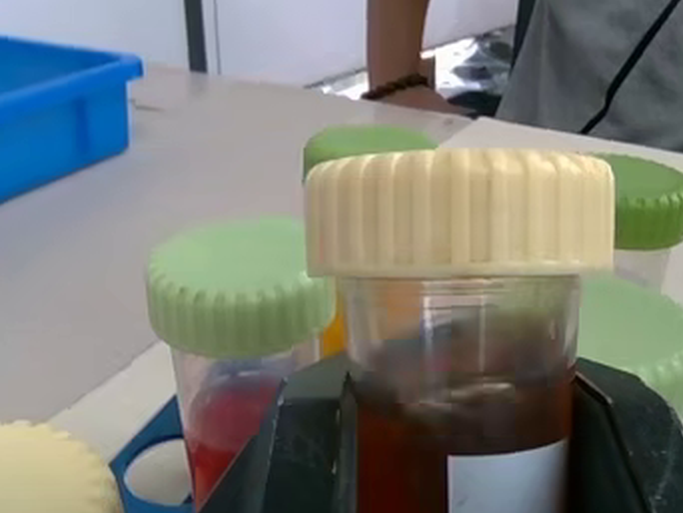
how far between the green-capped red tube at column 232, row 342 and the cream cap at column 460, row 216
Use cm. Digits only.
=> 7.5
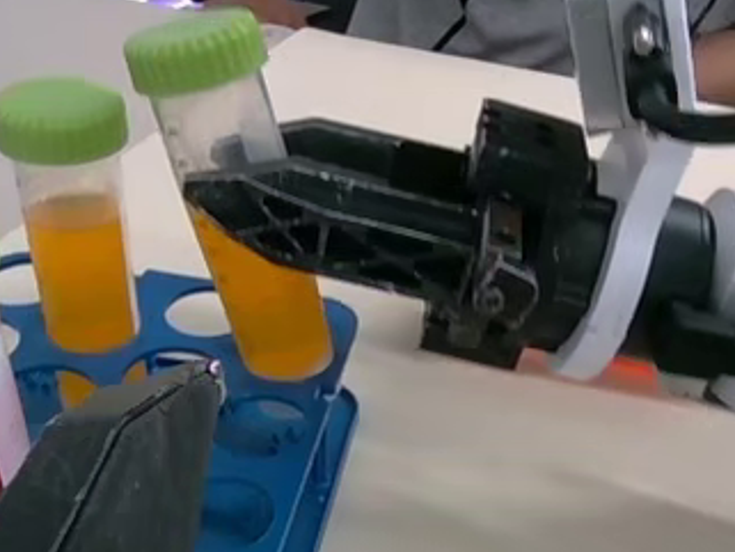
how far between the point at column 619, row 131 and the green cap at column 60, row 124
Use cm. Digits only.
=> 14.3
